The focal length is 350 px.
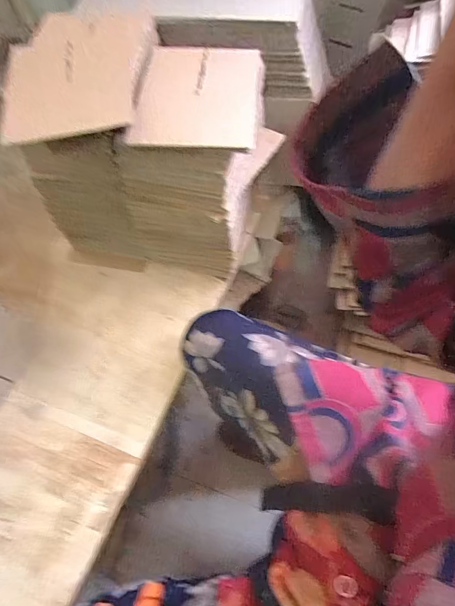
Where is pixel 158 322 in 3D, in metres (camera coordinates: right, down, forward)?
(-0.109, 0.035, 0.579)

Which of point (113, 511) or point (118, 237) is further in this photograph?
point (118, 237)

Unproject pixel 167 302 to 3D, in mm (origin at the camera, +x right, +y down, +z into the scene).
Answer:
(-96, 2, 597)

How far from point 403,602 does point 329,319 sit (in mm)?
801

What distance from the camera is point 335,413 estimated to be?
1.271 ft

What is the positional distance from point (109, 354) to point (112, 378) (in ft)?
0.134

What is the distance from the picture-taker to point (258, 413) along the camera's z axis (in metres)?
0.430

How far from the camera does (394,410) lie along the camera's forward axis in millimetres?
350

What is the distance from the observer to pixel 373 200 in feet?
0.560

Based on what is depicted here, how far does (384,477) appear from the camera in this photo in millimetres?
270

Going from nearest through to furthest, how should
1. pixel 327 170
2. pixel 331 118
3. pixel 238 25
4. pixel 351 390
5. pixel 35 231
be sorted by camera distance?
1. pixel 331 118
2. pixel 327 170
3. pixel 351 390
4. pixel 238 25
5. pixel 35 231

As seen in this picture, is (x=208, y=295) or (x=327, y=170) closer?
(x=327, y=170)

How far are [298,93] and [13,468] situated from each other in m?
0.704

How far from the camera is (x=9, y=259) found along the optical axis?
2.232ft

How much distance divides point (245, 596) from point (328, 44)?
92.0 cm

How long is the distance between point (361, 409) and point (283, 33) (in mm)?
529

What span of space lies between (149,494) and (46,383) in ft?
1.204

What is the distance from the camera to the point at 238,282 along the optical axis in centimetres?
68.6

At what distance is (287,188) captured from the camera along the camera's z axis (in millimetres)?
696

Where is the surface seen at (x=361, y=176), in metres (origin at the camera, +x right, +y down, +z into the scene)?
(0.089, -0.082, 0.237)

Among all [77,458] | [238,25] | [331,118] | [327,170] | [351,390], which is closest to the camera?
[331,118]

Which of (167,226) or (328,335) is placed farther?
(328,335)

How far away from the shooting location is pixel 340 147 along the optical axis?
0.226 meters
